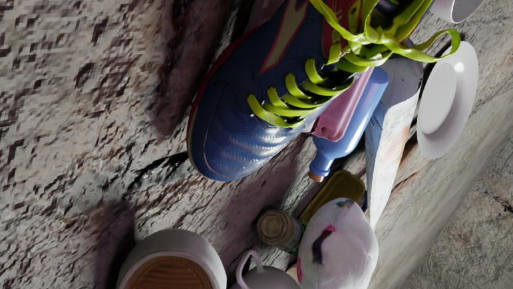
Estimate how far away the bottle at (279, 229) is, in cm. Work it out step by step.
Edges: (257, 220), (301, 238)
True size ≈ 5.5 cm
Apparent size = sqrt((301 - 257)^2 + (238 - 220)^2) = 48 px
Focal length ≈ 610 px
Depth = focal length * true size / apparent size = 610 * 5.5 / 48 = 69.9 cm
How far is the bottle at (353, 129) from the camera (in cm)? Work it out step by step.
Edges: (388, 81), (309, 168)
True size ≈ 11.8 cm
Apparent size = sqrt((388 - 309)^2 + (168 - 81)^2) = 118 px
Depth = focal length * true size / apparent size = 610 * 11.8 / 118 = 61.0 cm
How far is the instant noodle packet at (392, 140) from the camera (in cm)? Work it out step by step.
Edges: (412, 60), (372, 227)
True size ≈ 20.8 cm
Apparent size = sqrt((412 - 372)^2 + (227 - 60)^2) = 172 px
Depth = focal length * true size / apparent size = 610 * 20.8 / 172 = 73.8 cm
